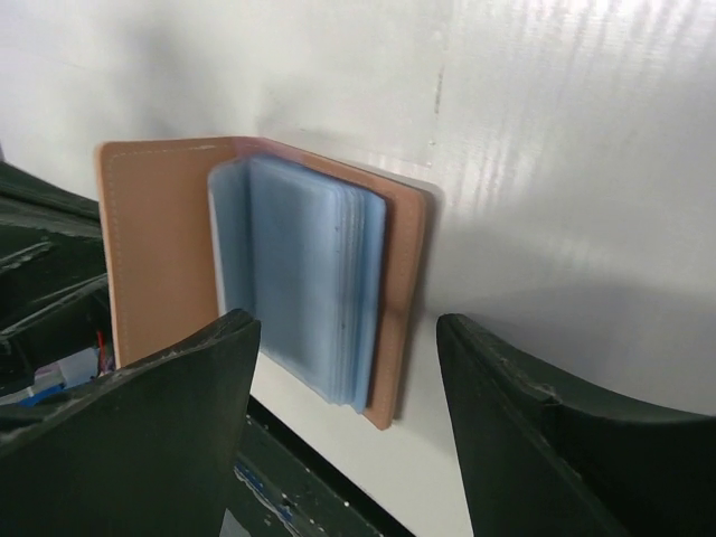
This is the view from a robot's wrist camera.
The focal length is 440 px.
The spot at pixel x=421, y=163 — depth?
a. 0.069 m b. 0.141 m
b.
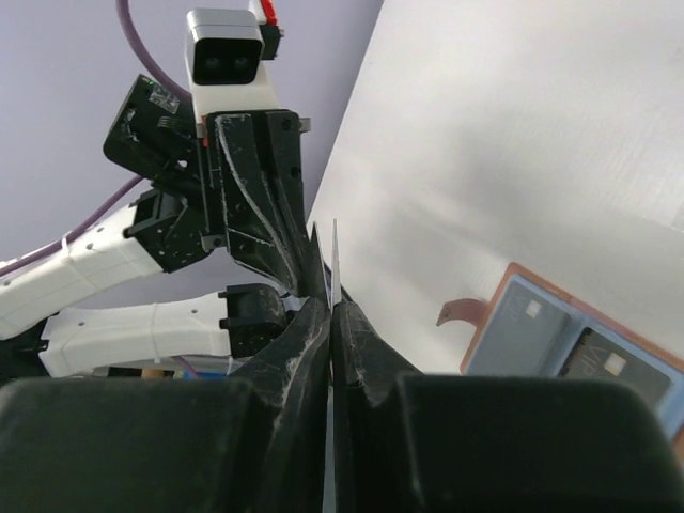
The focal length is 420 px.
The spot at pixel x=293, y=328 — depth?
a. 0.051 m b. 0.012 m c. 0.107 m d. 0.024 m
c.
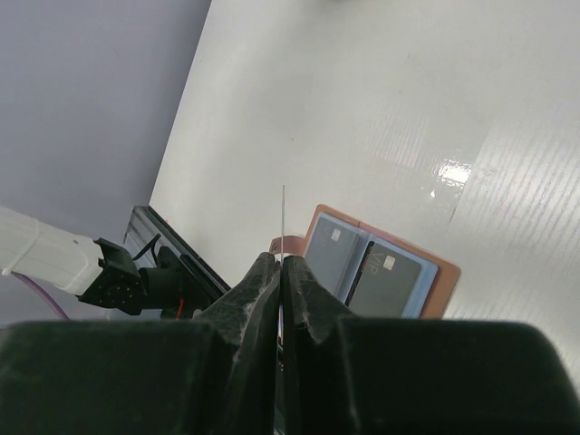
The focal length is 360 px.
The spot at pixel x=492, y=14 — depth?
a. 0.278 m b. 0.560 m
a.
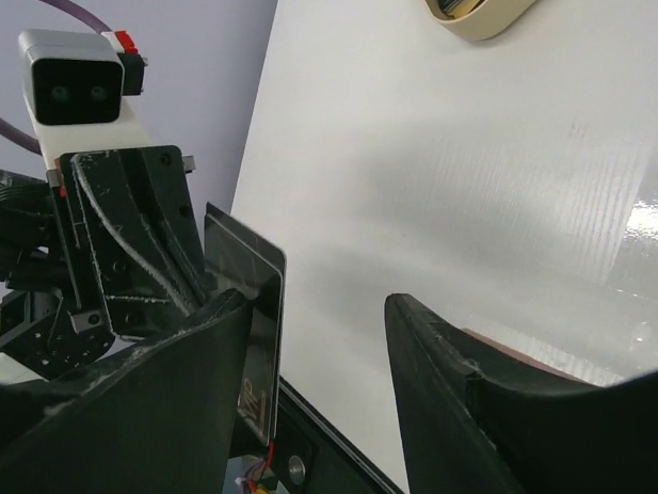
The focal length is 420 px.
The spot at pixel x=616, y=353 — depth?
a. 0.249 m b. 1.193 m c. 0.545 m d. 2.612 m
a.
